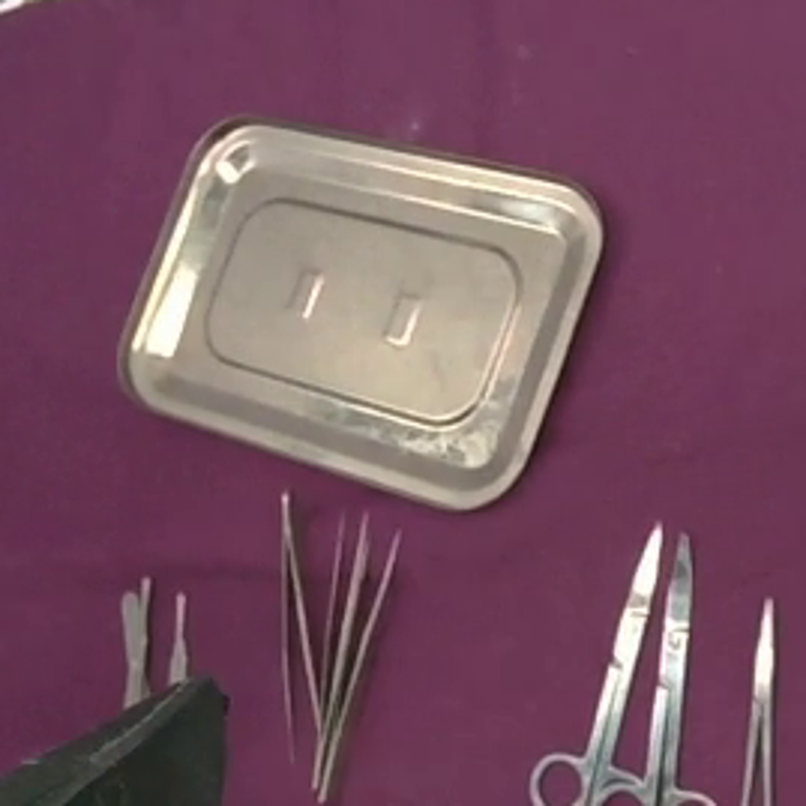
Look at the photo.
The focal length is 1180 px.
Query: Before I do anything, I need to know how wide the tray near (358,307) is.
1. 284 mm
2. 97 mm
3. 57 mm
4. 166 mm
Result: 4.
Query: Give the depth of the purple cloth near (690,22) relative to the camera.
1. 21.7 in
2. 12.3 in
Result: 1.
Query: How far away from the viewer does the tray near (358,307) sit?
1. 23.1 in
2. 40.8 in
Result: 1.
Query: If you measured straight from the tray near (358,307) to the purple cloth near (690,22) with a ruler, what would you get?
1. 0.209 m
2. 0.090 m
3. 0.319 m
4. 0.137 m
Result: 1.
